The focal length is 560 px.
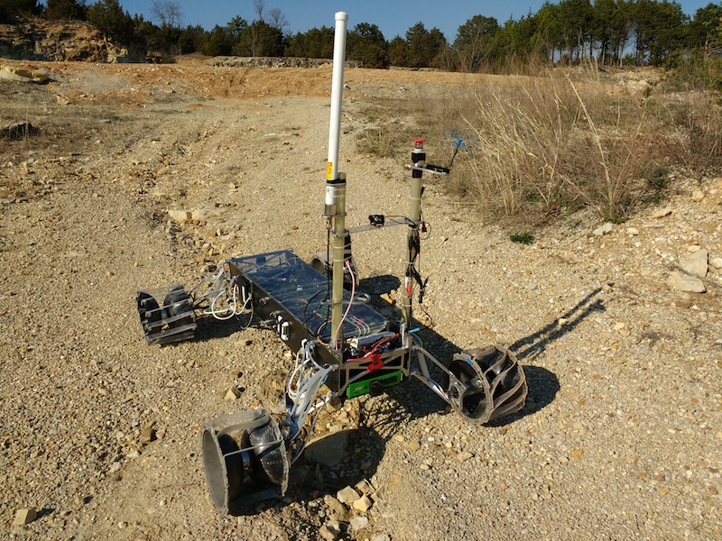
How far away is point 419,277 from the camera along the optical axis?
341cm

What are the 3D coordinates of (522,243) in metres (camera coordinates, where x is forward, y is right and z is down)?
(6.03, 1.72, -0.29)

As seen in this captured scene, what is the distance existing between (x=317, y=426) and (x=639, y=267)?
3367 mm

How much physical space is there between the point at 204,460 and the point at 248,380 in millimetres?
1099

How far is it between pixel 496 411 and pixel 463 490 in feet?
1.78

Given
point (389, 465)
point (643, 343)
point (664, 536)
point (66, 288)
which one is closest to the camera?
point (664, 536)

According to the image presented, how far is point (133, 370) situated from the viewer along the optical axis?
4.17 metres

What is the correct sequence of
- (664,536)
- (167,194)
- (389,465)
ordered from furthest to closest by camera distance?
1. (167,194)
2. (389,465)
3. (664,536)

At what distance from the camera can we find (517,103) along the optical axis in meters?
7.36

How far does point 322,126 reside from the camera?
40.0 ft

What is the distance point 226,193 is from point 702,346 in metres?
6.58

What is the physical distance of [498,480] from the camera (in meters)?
3.29

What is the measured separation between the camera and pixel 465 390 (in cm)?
352

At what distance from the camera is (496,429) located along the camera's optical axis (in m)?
3.68

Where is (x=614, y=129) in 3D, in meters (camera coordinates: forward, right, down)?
(7.22, 3.25, -1.81)

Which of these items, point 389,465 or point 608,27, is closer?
point 389,465

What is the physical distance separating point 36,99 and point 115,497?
14410 millimetres

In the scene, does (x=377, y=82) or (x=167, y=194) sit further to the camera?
(x=377, y=82)

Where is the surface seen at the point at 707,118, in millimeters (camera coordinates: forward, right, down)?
(6230, 3827, -1682)

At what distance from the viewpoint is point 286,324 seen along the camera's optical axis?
3.85 m

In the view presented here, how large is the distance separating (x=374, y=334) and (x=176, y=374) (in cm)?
162

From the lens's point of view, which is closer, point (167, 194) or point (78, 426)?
point (78, 426)

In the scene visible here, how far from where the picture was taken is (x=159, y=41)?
3203 centimetres
